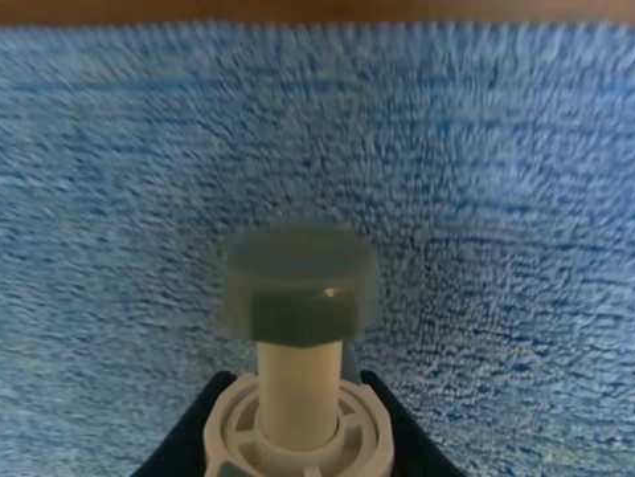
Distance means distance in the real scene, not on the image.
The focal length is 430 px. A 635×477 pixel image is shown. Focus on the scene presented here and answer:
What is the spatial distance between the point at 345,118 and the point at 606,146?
45 millimetres

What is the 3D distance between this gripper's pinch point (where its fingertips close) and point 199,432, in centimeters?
3.0

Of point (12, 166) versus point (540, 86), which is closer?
point (540, 86)

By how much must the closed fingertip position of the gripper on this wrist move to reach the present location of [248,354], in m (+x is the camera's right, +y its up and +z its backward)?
(-0.009, 0.008, -0.008)

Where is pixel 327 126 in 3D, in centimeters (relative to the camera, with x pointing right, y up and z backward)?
(0.2, 2.2, -8.4)

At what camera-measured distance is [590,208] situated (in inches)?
3.20

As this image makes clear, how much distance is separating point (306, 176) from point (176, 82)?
33 millimetres

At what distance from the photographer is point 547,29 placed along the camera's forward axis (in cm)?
7.5

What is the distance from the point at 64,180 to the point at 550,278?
0.107 m

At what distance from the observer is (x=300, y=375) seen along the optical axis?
66 mm

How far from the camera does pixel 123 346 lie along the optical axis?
109 millimetres

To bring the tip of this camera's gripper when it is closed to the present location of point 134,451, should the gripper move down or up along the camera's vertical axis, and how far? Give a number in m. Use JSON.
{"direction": "down", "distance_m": 0.026}

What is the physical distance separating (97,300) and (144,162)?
0.040 m

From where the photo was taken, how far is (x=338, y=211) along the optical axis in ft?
0.292

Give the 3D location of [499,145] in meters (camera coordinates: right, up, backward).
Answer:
(0.033, 0.017, -0.080)

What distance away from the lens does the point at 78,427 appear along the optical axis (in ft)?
0.398

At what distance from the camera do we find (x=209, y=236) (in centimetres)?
9.5

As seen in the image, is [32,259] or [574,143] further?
[32,259]

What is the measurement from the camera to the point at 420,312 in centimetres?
9.3

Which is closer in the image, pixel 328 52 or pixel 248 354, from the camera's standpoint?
pixel 328 52

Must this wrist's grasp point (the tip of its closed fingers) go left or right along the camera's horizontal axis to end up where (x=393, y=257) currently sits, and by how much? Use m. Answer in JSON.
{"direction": "right", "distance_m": 0.023}

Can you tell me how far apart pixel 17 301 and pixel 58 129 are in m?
0.051

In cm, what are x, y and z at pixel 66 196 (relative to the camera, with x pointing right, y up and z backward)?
(-6.0, 1.0, -9.8)

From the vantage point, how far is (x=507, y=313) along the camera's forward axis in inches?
3.54

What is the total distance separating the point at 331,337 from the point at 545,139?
5.2 centimetres
